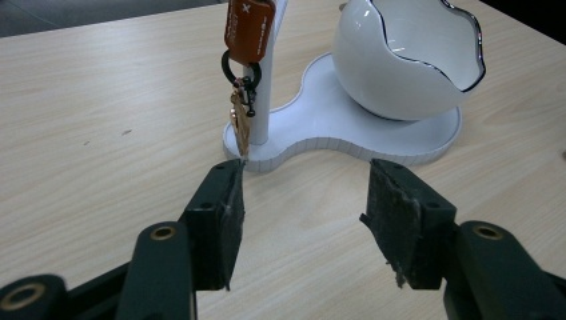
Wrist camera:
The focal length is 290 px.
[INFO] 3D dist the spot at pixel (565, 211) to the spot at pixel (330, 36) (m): 0.315
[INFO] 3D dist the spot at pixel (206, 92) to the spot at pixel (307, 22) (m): 0.207
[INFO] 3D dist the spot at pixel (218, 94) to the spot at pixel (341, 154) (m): 0.139
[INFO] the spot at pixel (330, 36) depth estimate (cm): 39.5
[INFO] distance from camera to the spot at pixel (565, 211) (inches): 9.9
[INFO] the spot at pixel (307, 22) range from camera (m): 0.413
